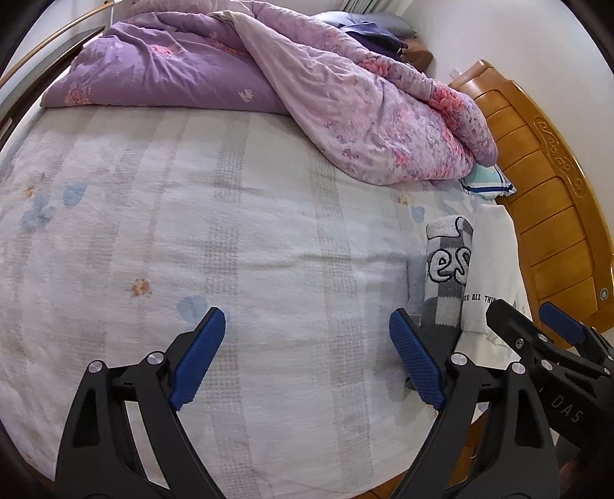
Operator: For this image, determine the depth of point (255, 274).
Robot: About 38.3 cm.
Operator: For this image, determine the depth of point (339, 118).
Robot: About 55.0 cm.
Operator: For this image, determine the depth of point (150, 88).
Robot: About 37.3 cm.
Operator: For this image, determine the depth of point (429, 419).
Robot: About 37.8 cm.
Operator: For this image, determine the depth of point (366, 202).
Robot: About 56.3 cm.
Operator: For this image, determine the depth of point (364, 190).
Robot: About 57.9 cm.
